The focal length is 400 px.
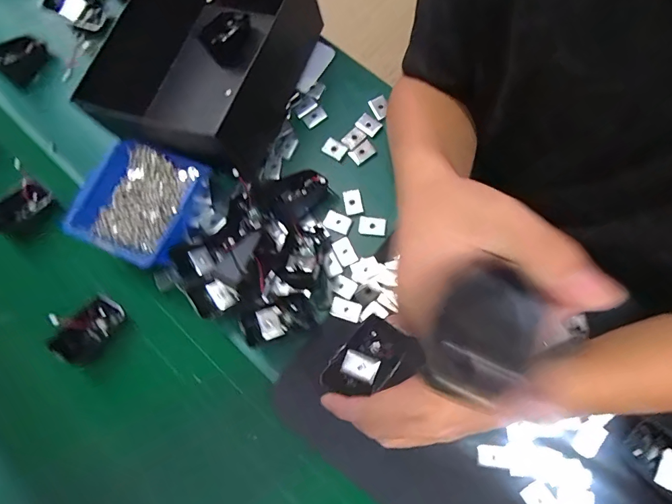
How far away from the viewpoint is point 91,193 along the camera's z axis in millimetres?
442

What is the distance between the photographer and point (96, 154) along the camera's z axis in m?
0.638

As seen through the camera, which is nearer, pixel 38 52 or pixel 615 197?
pixel 615 197

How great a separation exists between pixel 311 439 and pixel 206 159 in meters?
0.328

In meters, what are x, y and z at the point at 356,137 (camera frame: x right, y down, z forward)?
(0.026, -0.136, 0.475)

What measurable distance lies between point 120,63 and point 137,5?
0.214 feet

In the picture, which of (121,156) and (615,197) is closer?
(615,197)

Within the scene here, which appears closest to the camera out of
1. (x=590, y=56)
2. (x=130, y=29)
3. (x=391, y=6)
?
(x=590, y=56)

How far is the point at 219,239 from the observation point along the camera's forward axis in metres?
0.463

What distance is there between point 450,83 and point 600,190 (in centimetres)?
14.6

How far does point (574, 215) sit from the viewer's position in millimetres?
322

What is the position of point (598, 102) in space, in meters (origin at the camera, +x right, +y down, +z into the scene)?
(0.156, -0.088, 0.224)

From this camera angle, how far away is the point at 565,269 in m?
0.148

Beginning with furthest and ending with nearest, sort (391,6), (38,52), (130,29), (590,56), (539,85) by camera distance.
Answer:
(391,6) → (38,52) → (130,29) → (539,85) → (590,56)

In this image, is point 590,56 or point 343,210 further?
point 343,210

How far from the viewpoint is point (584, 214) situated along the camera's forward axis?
310 millimetres

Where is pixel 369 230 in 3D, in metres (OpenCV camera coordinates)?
(0.038, -0.024, 0.444)

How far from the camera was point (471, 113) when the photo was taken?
337 millimetres

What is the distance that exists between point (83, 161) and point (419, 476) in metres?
0.631

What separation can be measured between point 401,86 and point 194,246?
27.0cm

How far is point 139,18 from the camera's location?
46.9 centimetres

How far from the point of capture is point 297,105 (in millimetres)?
499

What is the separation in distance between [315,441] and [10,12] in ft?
2.350
